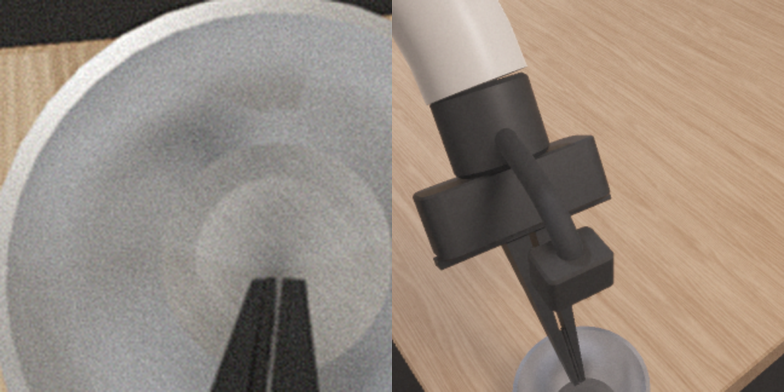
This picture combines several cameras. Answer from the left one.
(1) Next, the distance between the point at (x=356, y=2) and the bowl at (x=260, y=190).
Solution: 0.688 m
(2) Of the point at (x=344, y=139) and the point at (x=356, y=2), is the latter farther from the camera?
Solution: Yes
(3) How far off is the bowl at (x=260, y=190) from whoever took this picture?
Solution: 0.165 m
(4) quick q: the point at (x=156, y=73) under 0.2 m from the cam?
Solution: Yes
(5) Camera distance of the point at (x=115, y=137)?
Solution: 0.150 m
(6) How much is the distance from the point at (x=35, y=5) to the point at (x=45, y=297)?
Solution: 0.739 m
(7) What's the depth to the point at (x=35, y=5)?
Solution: 0.836 m
